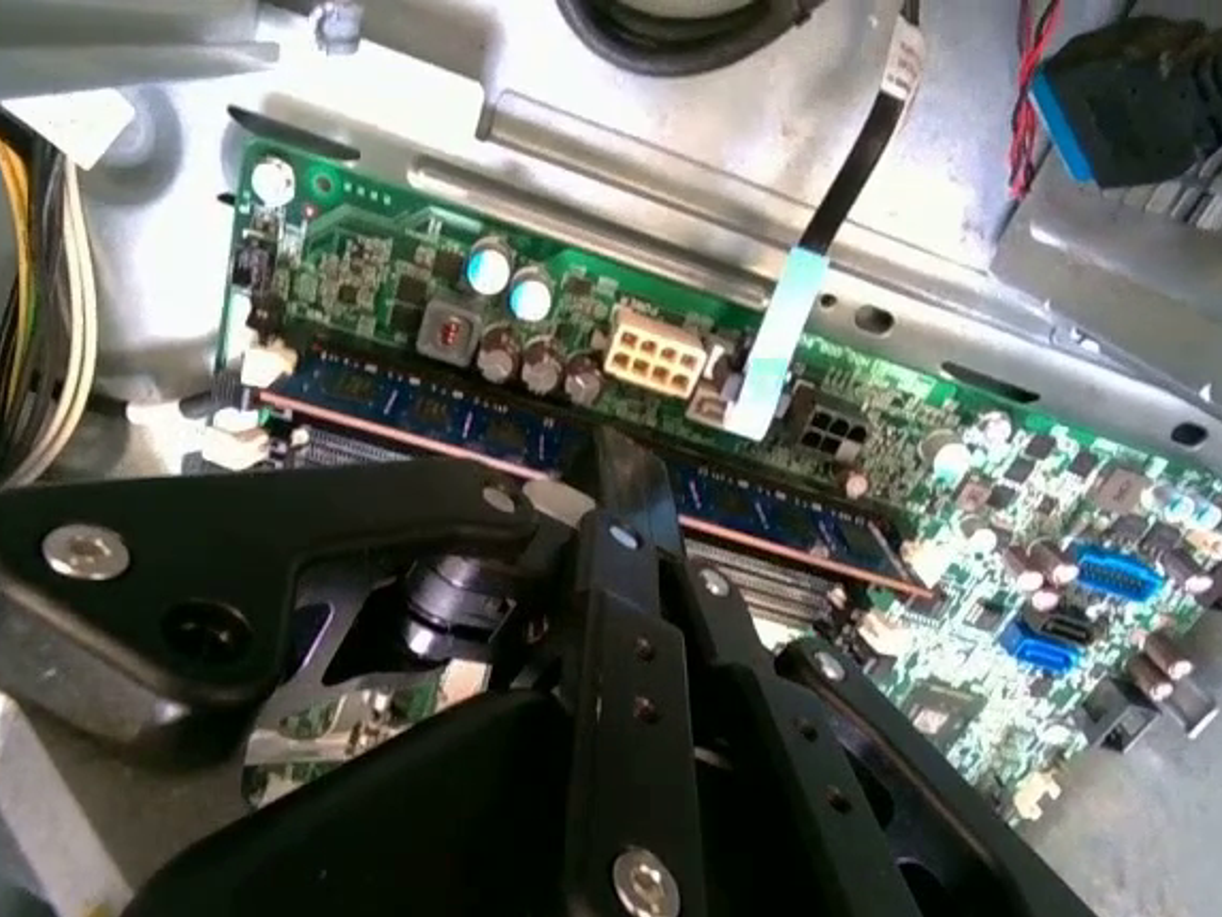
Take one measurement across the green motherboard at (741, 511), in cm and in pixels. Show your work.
Real span ~ 23.8 cm
Edge pixels: (225, 326), (1186, 671)
Apparent span = sqrt((1186 - 225)**2 + (671 - 326)**2) = 1021 px
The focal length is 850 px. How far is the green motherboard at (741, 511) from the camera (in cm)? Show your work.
Distance from the camera = focal length * real span / apparent span = 850 * 23.8 / 1021 = 19.8 cm
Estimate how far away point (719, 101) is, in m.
0.167
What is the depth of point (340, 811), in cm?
6.6
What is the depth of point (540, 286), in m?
0.161
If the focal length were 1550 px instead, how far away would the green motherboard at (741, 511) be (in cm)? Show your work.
Distance from the camera = focal length * real span / apparent span = 1550 * 23.8 / 1021 = 36.1 cm
